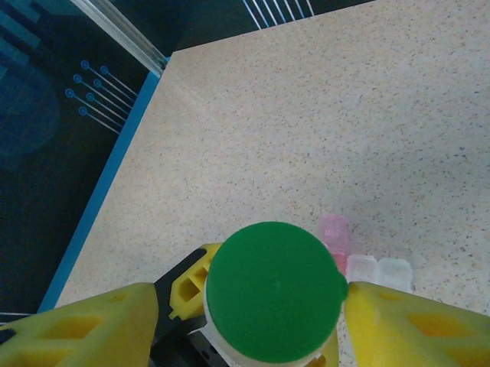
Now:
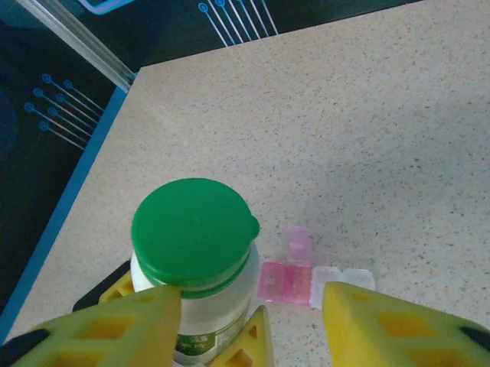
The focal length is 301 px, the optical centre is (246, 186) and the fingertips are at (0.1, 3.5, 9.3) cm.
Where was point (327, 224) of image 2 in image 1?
[363, 212]
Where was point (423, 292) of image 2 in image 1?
[464, 285]
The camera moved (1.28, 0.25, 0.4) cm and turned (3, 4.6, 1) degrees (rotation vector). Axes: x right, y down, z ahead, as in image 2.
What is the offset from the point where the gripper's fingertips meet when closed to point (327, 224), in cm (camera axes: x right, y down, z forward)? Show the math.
Match in image 1: (363, 212)
Lens distortion: small
With the camera's turn undone = (363, 212) rotated by (-3, -4.6, -1) degrees = (337, 225)
Disparity in x = 337 - 327 = 10 px
Pixels from centre = 337 - 246 = 91 px
Depth = (focal length · move right - pixels from centre · move ahead) / disparity = (301 · 1.28 - 91 · 0.4) / 10 = (385.28 - 36.4) / 10 = 348.88 / 10 = 34.9 cm
Right of the camera = (x - centre x) · depth / focal length = (327 - 246) · 34.9 / 301 = 9.4 cm
Down from the camera = (y - centre y) · depth / focal length = (224 - 186) · 34.9 / 301 = 4.4 cm
From the fingertips = (right, down, depth) - fingertips = (9.4, 4.4, 34.9) - (0.1, 3.5, 9.3) = (9.3, 0.9, 25.6) cm
Between the fingers? no
